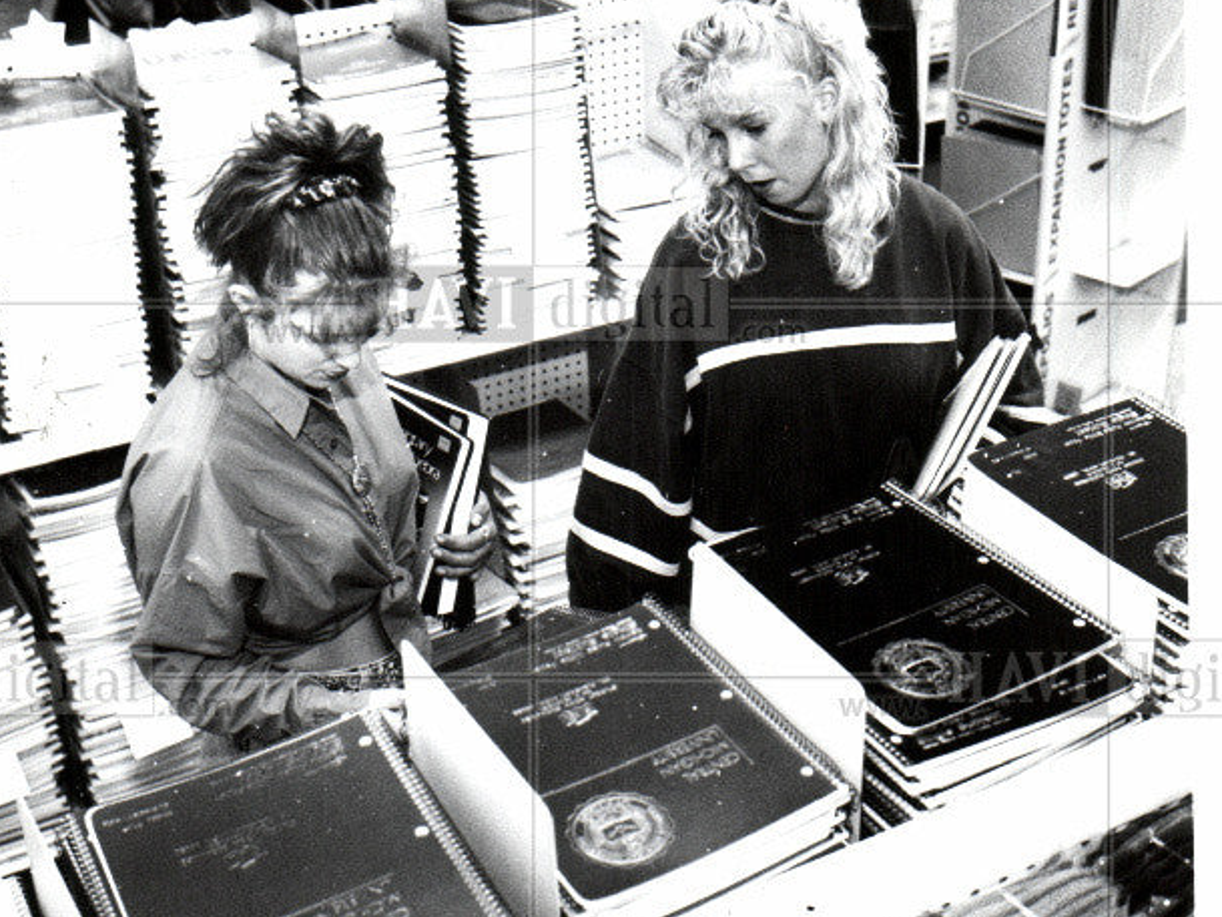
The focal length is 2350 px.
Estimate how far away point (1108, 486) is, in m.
1.671
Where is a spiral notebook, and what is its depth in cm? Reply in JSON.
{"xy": [287, 907], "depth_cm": 140.4}
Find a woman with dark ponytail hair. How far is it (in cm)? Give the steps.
Location: (281, 458)
Edges: (257, 747), (312, 115)
Apparent size = √((312 - 257)² + (747 - 115)²) = 634 px
True size ≈ 50.0 cm
Distance from the camera = focal length · true size / apparent size = 2350 · 50.0 / 634 = 185.3 cm
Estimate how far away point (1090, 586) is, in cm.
163.6
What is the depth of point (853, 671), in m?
1.500
